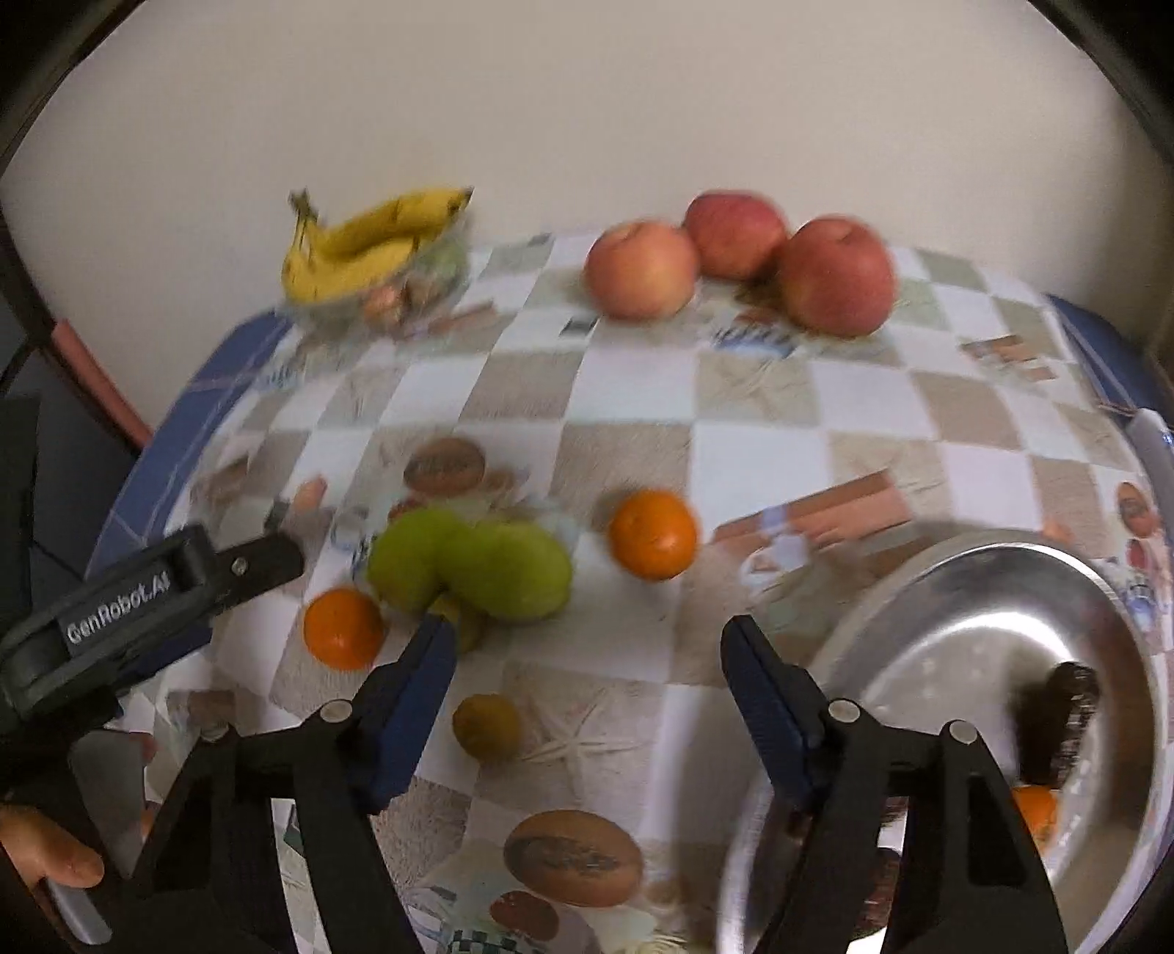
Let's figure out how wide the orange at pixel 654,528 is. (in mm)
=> 34
